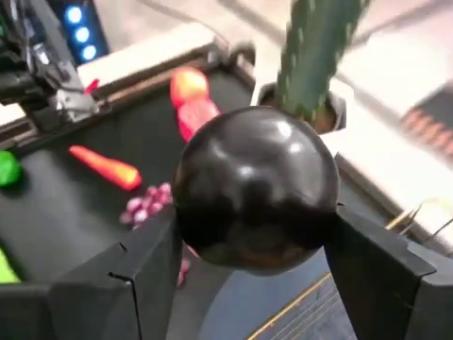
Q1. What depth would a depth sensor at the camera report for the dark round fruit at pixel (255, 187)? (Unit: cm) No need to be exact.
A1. Approx. 9 cm

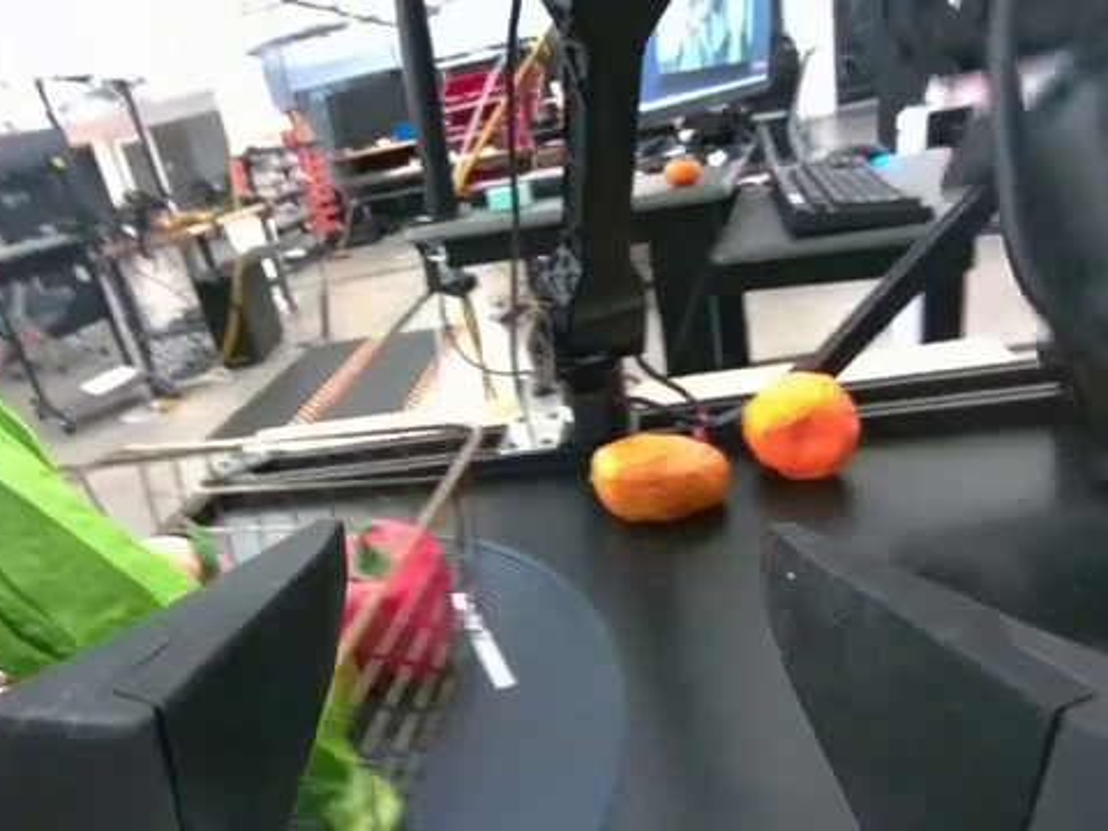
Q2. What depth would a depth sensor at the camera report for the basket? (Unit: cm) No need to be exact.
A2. Approx. 68 cm

